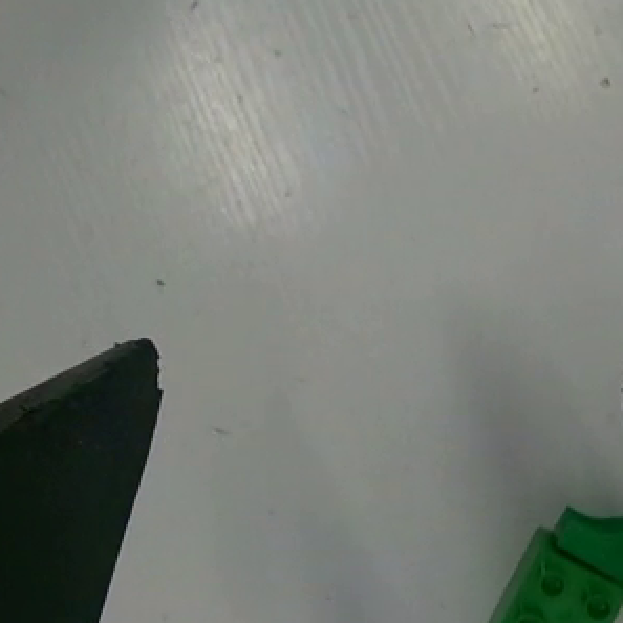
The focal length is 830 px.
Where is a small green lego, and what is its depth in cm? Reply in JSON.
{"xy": [571, 584], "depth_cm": 26.3}
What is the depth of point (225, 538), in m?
0.295
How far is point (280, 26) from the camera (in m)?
0.280
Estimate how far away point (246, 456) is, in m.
0.292
